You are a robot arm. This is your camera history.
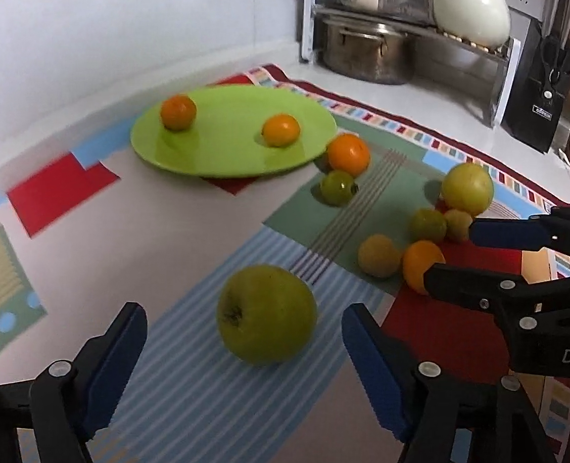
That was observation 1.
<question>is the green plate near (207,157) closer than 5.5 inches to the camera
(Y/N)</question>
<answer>N</answer>
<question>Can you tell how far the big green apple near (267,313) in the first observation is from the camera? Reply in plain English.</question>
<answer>The camera's distance to the big green apple near (267,313) in the first observation comes out to 5.1 inches.</answer>
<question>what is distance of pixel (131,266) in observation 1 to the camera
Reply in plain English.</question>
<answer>Seen from the camera, pixel (131,266) in observation 1 lies at a depth of 7.6 inches.</answer>
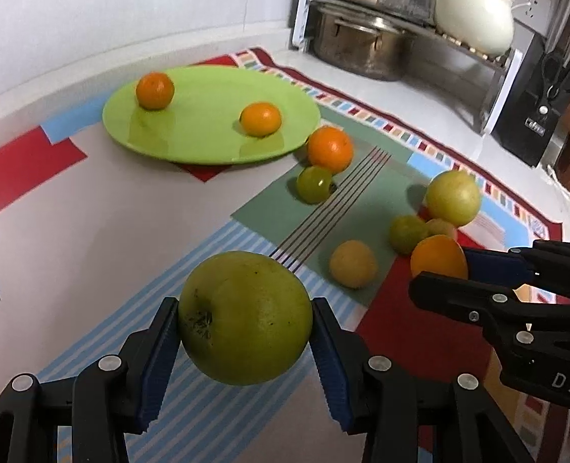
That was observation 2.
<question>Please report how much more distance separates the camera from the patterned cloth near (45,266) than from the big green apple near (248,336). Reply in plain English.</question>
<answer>Relative to the big green apple near (248,336), the patterned cloth near (45,266) is further back by 2.6 inches.</answer>
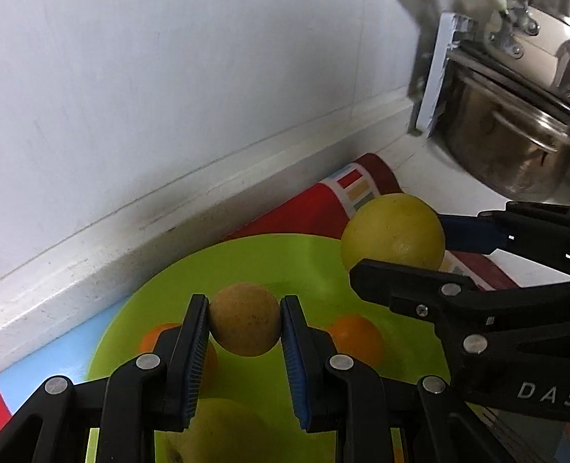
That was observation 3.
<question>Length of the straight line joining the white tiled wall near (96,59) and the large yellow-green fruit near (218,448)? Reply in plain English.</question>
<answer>The 3D distance between the white tiled wall near (96,59) and the large yellow-green fruit near (218,448) comes to 6.7 inches.</answer>
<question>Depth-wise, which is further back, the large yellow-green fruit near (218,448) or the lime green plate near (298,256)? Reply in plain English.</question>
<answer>Depth comparison of the large yellow-green fruit near (218,448) and the lime green plate near (298,256): the farther is the lime green plate.</answer>
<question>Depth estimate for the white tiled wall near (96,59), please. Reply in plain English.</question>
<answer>The white tiled wall near (96,59) sits 4.1 inches from the camera.</answer>
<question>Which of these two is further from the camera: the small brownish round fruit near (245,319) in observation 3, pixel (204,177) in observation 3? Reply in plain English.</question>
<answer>Depth comparison of the small brownish round fruit near (245,319) in observation 3 and pixel (204,177) in observation 3: the farther is pixel (204,177) in observation 3.</answer>
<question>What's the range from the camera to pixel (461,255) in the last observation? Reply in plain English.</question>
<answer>The camera sees pixel (461,255) in the last observation at a depth of 9.3 inches.</answer>
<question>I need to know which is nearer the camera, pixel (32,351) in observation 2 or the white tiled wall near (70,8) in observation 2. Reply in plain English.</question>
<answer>Between pixel (32,351) in observation 2 and the white tiled wall near (70,8) in observation 2, the lens is nearest to pixel (32,351) in observation 2.</answer>
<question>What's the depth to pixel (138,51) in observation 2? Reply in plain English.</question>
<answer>The depth of pixel (138,51) in observation 2 is 11.9 inches.</answer>
